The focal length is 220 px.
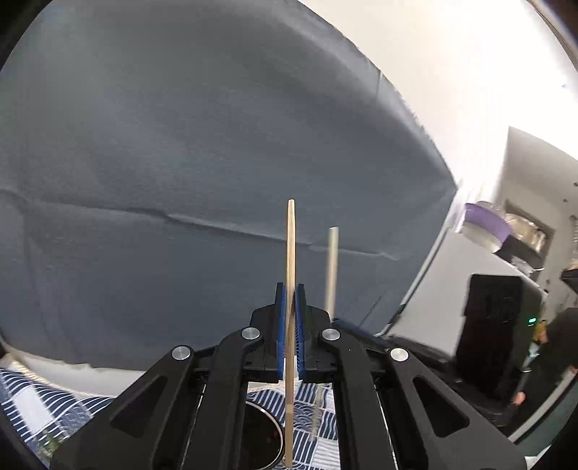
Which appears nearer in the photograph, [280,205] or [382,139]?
[280,205]

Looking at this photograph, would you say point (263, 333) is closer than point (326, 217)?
Yes

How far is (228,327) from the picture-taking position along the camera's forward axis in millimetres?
336

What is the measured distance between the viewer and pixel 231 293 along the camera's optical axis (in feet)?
1.002

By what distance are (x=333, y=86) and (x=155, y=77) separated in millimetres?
215

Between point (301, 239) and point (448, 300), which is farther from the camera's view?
point (448, 300)

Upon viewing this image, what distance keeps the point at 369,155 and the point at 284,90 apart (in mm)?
179

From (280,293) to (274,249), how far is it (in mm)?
197

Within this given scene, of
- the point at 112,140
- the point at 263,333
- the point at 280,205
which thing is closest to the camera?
the point at 263,333

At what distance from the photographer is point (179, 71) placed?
15.3 centimetres

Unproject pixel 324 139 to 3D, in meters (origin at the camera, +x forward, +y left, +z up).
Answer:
(0.272, -0.048, 0.127)

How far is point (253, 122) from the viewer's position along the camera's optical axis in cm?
21.8

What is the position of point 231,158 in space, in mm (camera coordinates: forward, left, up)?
(225, 61, 83)

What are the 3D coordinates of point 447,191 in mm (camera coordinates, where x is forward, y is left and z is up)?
(579, -521, 143)

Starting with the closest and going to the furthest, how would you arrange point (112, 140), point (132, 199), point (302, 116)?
point (112, 140)
point (132, 199)
point (302, 116)

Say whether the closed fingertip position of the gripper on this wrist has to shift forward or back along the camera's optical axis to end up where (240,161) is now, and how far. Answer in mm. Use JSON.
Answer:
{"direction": "forward", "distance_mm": 100}

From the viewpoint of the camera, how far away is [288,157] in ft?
0.848

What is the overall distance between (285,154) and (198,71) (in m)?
0.143

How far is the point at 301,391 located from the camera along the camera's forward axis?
0.408m

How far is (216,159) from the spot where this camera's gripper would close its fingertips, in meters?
0.162

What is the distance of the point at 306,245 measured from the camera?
338mm

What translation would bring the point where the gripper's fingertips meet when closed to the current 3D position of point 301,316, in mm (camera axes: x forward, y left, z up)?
(-40, -6, 1)

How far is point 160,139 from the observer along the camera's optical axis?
17.7 centimetres

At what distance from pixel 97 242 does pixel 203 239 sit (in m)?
0.131

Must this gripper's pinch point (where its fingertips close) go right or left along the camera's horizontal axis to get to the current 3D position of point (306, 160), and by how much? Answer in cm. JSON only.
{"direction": "right", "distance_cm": 2.4}

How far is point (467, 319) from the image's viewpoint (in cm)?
14.2

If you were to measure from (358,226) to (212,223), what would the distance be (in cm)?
25.7
